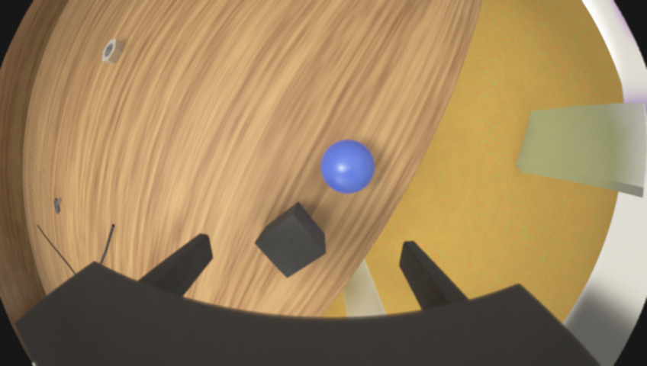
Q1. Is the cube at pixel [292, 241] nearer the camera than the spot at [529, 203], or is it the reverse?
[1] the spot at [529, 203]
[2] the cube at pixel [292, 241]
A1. 2

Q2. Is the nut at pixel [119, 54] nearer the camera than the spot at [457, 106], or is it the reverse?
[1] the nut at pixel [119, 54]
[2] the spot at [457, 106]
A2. 1

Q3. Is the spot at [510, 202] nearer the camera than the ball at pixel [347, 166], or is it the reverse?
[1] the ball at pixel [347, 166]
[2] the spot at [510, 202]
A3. 1

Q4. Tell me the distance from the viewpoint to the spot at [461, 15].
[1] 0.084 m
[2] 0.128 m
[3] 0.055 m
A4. 2

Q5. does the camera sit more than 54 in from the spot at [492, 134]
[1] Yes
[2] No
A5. 2

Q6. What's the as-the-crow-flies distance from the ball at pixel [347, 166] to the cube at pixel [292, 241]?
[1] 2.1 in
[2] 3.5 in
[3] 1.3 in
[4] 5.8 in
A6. 1

